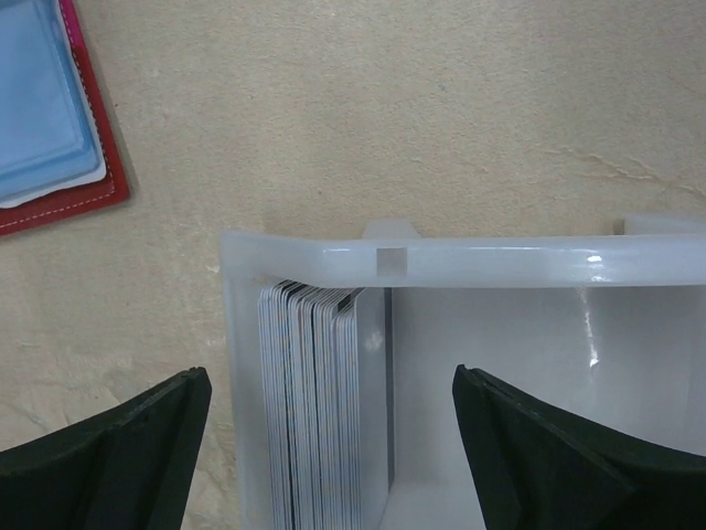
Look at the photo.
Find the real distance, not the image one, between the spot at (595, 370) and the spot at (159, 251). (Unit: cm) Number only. 17.8
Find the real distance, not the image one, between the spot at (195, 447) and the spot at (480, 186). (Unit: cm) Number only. 13.0
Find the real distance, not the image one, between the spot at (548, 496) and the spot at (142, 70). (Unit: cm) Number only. 18.6
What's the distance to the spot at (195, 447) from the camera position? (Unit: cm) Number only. 13.0
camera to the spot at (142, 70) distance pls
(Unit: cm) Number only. 17.7
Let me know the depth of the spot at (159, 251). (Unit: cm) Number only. 18.8
